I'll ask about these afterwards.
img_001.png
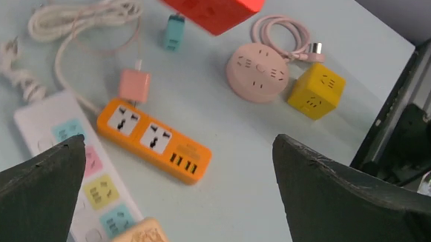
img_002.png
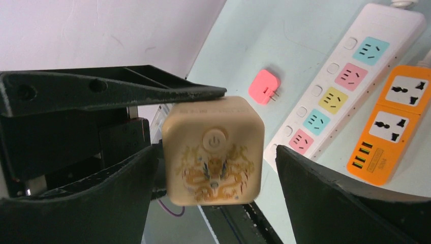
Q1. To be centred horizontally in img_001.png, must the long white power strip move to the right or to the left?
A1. right

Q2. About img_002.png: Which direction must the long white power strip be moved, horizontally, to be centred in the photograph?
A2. left

